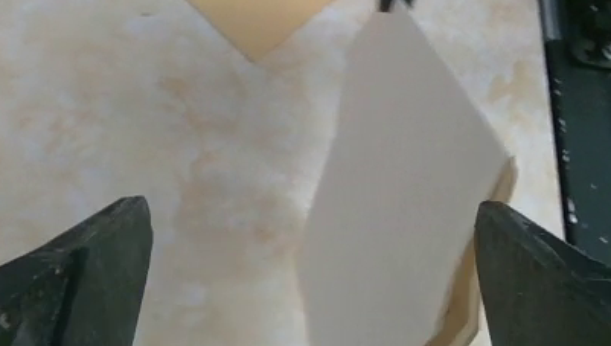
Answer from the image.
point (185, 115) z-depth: 42.2 cm
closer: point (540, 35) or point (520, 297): point (520, 297)
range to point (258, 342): 38.1 cm
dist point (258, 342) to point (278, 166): 10.9 cm
